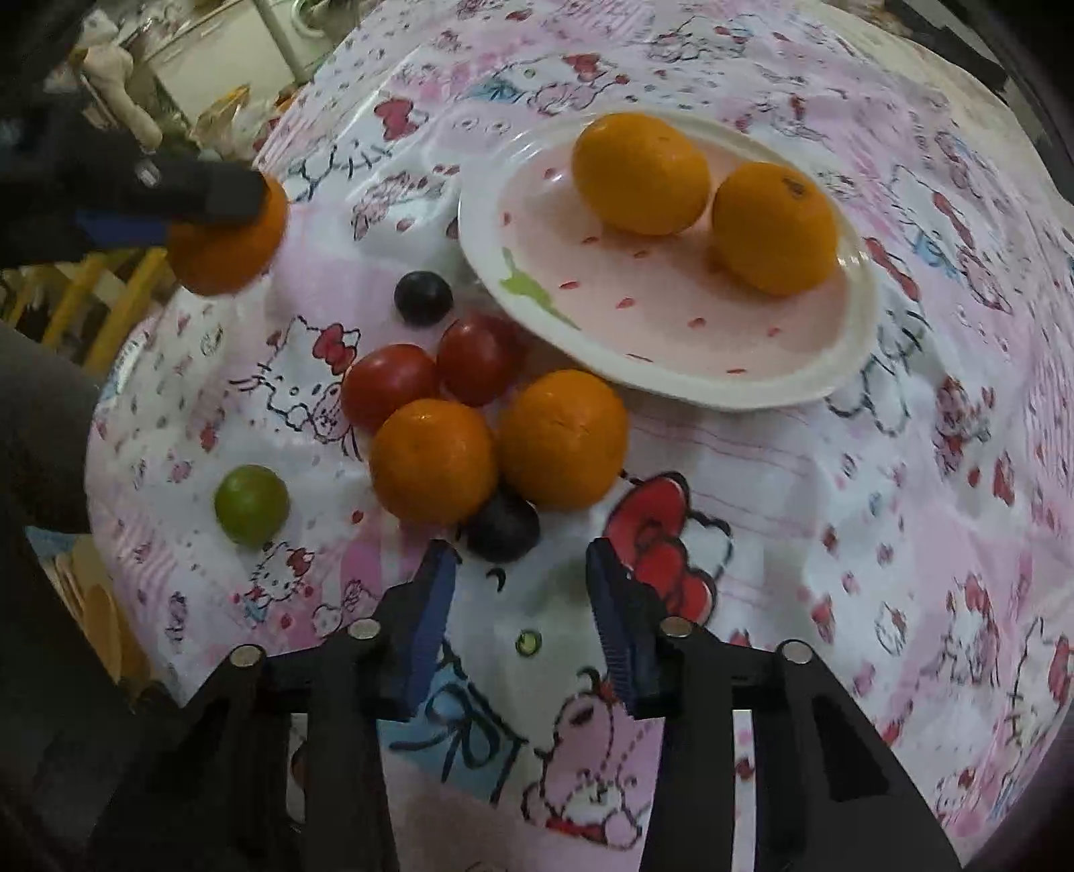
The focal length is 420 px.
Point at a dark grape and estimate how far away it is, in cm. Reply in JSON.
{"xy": [502, 528], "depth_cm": 12.6}
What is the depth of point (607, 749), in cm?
10.0
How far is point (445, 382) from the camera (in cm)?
14.8
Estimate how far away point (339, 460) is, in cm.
15.4
